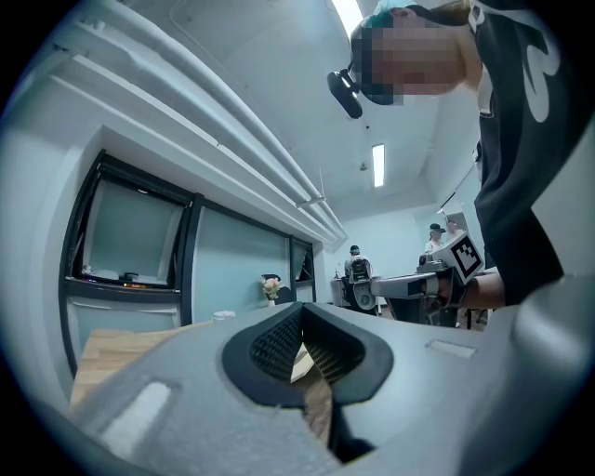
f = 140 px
Work out how far the surface at (x=420, y=175) is from the camera's viewpoint. Answer in feet.
Answer: Depth: 9.9 ft.
Of the surface at (x=255, y=191) and the surface at (x=261, y=264), which sits deeper in the scene?
Answer: the surface at (x=261, y=264)
Give me the depth of the surface at (x=333, y=206). Answer in feet.
Answer: 13.8 ft from the camera.
Need to know the nearer one: the surface at (x=257, y=243) or the surface at (x=339, y=203).
Answer: That would be the surface at (x=257, y=243).
Camera distance of the surface at (x=366, y=119) in feet?
Answer: Its depth is about 5.9 ft.
